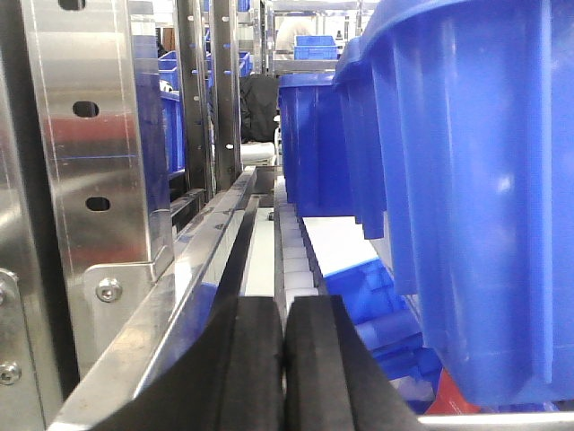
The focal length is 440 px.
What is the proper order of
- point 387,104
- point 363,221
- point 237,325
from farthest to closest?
point 363,221, point 387,104, point 237,325

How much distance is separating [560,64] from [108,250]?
0.225m

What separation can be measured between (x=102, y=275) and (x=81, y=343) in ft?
0.160

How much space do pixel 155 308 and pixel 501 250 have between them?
0.547 ft

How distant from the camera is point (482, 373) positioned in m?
0.185

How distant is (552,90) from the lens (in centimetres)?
15.6

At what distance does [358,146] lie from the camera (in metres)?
0.355

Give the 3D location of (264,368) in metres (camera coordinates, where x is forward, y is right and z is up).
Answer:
(0.081, -0.002, -0.031)

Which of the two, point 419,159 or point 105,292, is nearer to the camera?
point 419,159

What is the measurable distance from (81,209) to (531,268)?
0.213 m

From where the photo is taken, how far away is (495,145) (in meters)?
0.165

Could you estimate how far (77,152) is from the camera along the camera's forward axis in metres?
0.230

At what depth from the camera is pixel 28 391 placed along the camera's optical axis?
27.2 cm

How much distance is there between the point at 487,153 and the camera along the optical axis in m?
0.166

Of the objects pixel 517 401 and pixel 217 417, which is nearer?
pixel 217 417

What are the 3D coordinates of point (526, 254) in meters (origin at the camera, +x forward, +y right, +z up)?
(0.169, 0.094, -0.022)

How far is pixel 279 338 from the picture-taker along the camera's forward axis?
0.092m
